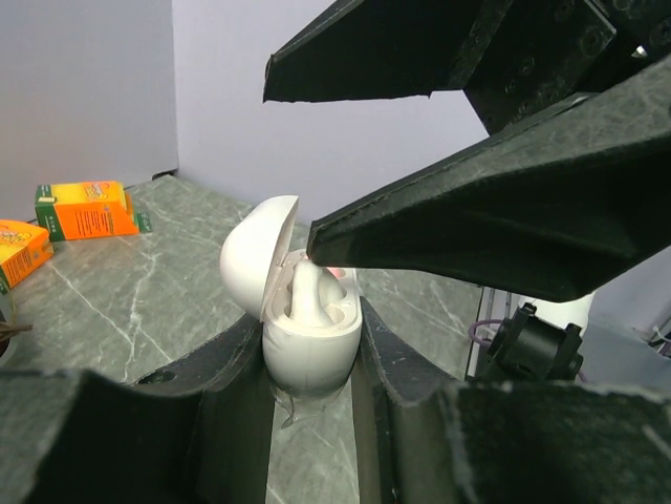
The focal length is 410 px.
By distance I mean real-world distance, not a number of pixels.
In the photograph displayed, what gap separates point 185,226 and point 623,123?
2.479 feet

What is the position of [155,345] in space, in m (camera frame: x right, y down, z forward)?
(-0.226, 0.115, 0.516)

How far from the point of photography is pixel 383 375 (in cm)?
7.9

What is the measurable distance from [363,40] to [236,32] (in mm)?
727

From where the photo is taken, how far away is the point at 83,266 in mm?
616

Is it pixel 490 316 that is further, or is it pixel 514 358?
pixel 490 316

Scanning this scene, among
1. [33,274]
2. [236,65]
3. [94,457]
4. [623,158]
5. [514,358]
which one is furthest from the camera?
[236,65]

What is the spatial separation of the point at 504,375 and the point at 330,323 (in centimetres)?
43.7

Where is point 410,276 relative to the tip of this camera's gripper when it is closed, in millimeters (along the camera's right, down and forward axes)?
(142, 22, 584)

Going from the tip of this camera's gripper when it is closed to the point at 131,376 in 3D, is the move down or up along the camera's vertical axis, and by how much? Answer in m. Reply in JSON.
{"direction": "down", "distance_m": 0.124}

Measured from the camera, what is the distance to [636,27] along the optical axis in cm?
10.2

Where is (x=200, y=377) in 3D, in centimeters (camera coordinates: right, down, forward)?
(-2.4, 2.2, 7.5)

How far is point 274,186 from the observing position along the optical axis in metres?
0.867

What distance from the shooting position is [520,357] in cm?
43.5

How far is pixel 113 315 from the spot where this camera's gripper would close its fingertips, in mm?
495

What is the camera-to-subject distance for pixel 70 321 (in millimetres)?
526

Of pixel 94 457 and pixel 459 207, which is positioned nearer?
pixel 94 457

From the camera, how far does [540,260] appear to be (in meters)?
0.111

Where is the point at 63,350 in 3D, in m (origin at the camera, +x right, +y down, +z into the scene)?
(-0.325, 0.115, 0.488)

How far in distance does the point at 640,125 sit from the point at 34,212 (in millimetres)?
848

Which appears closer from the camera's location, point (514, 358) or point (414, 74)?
point (414, 74)

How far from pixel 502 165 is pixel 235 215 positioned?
0.767 meters

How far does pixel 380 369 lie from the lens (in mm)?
83

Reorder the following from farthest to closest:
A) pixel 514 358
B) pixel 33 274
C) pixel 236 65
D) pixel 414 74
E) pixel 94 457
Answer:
pixel 236 65 > pixel 33 274 > pixel 514 358 > pixel 414 74 > pixel 94 457

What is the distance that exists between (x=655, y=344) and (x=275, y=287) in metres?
0.798

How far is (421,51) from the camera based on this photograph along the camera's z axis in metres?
0.137

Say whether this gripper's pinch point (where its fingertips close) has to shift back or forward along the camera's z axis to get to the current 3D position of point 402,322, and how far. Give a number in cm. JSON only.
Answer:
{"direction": "forward", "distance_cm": 48.0}
